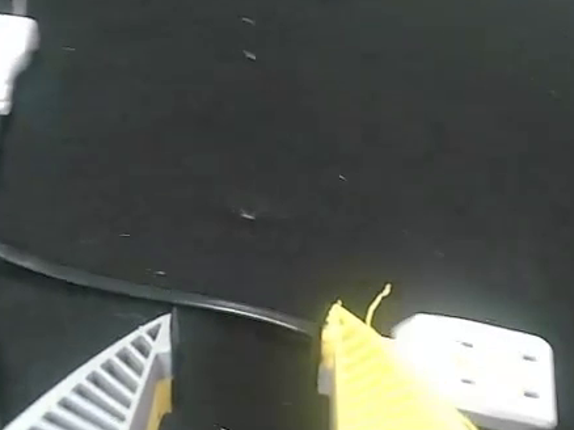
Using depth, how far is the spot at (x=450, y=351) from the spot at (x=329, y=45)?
Approximately 5.7 in

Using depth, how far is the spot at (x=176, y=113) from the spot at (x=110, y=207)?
Approximately 1.9 in

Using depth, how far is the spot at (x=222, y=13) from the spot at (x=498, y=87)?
Approximately 5.2 in

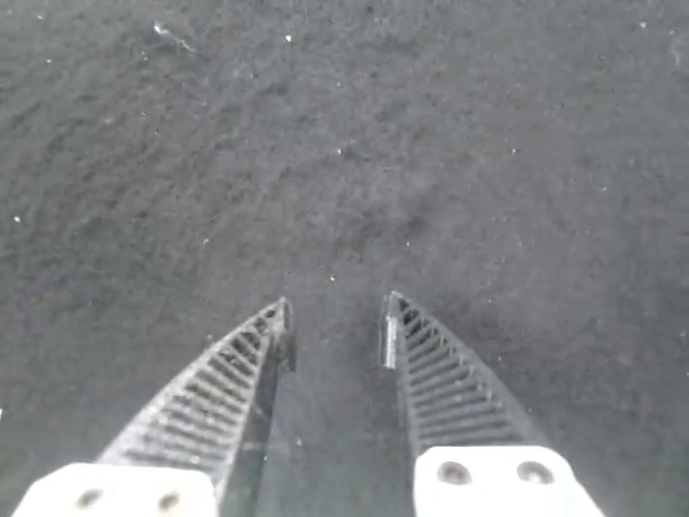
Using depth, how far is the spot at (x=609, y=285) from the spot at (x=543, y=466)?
Approximately 3.8 in

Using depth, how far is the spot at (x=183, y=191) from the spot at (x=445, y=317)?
Approximately 3.6 in

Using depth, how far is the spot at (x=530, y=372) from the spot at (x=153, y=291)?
Approximately 4.6 in

